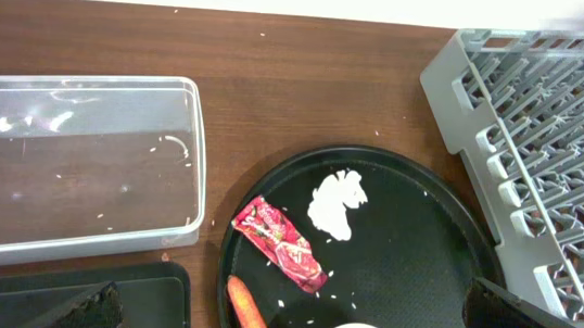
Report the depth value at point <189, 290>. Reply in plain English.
The range from the camera to point <189, 290> is 394 mm.
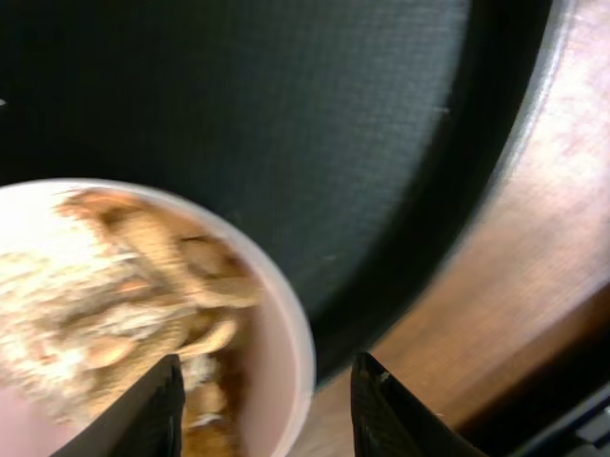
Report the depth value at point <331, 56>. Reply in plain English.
The range from the camera to point <331, 56> is 136 mm.
